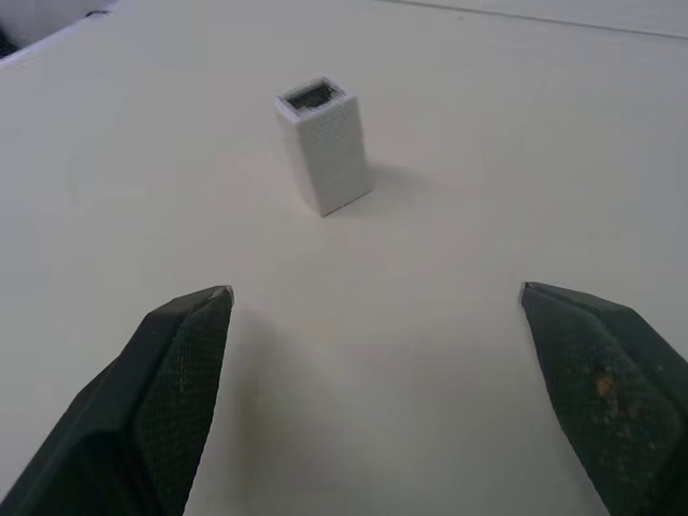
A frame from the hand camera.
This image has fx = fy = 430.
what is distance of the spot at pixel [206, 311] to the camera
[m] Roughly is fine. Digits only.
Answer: 0.08
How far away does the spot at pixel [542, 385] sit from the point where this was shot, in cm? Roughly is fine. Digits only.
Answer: 9
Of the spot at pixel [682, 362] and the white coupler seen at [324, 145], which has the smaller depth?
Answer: spot at pixel [682, 362]
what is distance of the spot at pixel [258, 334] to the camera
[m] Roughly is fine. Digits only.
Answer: 0.11
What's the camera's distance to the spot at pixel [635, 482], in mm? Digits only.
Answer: 61
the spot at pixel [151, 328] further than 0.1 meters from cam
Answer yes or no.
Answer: no
